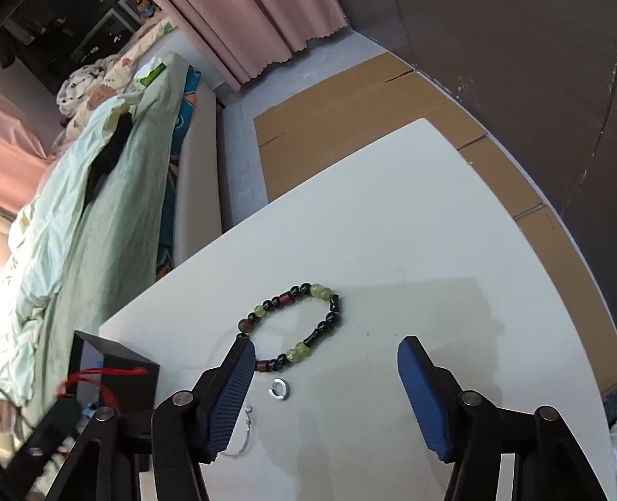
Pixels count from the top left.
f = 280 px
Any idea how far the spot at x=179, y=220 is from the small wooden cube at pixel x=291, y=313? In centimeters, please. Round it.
not in this picture
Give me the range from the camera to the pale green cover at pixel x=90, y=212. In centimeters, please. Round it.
54 cm
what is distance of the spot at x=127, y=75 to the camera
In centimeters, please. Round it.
110 cm
